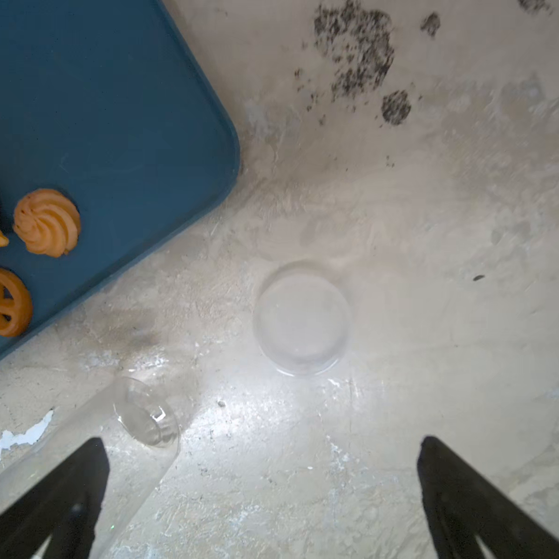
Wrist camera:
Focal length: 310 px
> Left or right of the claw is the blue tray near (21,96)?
Confirmed: left.
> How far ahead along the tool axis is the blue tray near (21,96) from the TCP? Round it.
About 17 cm, forward only.
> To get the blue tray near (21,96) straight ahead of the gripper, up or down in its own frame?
It's up in the gripper's frame.
